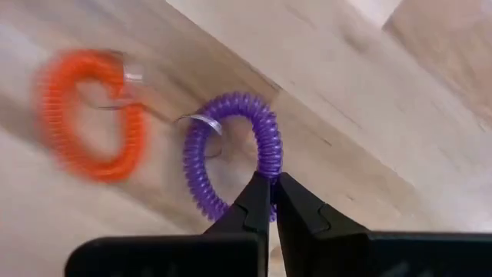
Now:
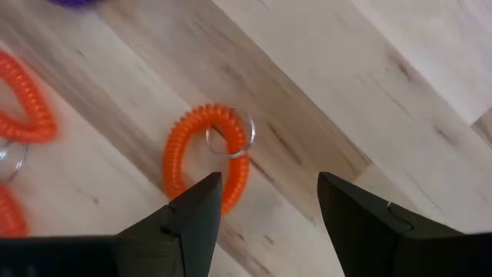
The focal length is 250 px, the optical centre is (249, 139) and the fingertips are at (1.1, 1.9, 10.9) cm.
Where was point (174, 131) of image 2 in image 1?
[44, 92]
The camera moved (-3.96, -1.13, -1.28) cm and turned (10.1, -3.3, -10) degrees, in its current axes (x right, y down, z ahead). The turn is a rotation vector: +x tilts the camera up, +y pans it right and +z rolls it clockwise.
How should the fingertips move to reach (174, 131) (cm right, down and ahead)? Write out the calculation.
Match in image 1: (44, 92)
Lens distortion: small
With the camera's turn undone = (44, 92) rotated by (-10.1, 3.3, 10) degrees = (79, 106)
Parallax in x = 79 - 174 = -95 px
Pixels from centre = 79 - 249 = -170 px
Depth = (focal length * move right - pixels from centre * move ahead) / parallax = (250 * (-3.96) - (-170) * (-1.28)) / (-95) = (-990 - 217.6) / (-95) = -1207.6 / (-95) = 12.7 cm
Right of the camera = (x - centre x) * depth / focal length = (174 - 249) * 12.7 / 250 = -3.8 cm
Down from the camera = (y - centre y) * depth / focal length = (131 - 139) * 12.7 / 250 = -0.4 cm
Offset = (right, down, depth) - fingertips = (-3.8, -0.4, 12.7) - (1.1, 1.9, 10.9) = (-4.9, -2.3, 1.8) cm
If I closed now, would that point be between the fingertips? no
